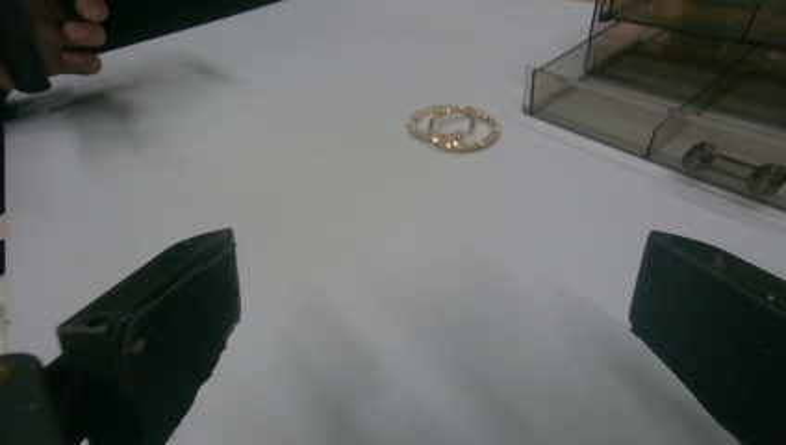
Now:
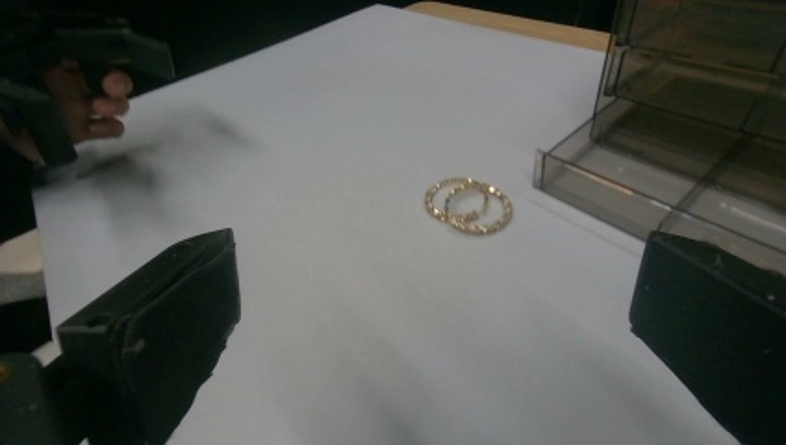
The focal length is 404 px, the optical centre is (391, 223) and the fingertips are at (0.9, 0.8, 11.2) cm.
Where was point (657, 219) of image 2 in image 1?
[653, 125]
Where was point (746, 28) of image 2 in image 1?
out of view
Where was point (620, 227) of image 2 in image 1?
[612, 144]
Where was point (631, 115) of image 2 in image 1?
[626, 49]
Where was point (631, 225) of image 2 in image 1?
[624, 142]
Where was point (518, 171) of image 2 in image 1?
[505, 99]
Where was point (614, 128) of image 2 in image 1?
[609, 62]
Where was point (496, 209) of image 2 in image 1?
[483, 130]
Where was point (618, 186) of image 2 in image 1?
[611, 92]
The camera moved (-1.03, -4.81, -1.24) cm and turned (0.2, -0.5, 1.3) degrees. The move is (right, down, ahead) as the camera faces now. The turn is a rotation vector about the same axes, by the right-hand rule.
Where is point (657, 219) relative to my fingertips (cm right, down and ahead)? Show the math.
Match in image 1: (653, 125)
Lens distortion: small
Without the rotation = (653, 125) rotated by (-0.2, 0.5, -1.3) degrees = (656, 120)
Shift in y = 120 - 219 = -99 px
Pixels from centre = 120 - 223 = -103 px
Depth = (focal length * move down - pixels from centre * move ahead) / shift = (404 * (-4.81) - (-103) * (-1.24)) / (-99) = (-1943.24 - 127.72) / (-99) = -2070.96 / (-99) = 20.9 cm
Right of the camera = (x - centre x) * depth / focal length = (657 - 391) * 20.9 / 404 = 13.8 cm
Down from the camera = (y - centre y) * depth / focal length = (219 - 223) * 20.9 / 404 = -0.2 cm
Offset = (right, down, depth) - fingertips = (13.8, -0.2, 20.9) - (0.9, 0.8, 11.2) = (12.9, -1.0, 9.7) cm
If I closed now, would that point be between the fingertips? no
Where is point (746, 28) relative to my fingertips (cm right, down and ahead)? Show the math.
Match in image 1: out of view, so can't triangulate
Estimated depth: about 20.0 cm
Right of the camera = (x - centre x) * depth / focal length = (746 - 391) * 20.0 / 404 = 17.6 cm
Down from the camera = (y - centre y) * depth / focal length = (28 - 223) * 20.0 / 404 = -9.7 cm
Offset = (right, down, depth) - fingertips = (17.6, -9.7, 20.0) - (0.9, 0.8, 11.2) = (16.7, -10.5, 8.8) cm
If I closed now, would that point be between the fingertips? no
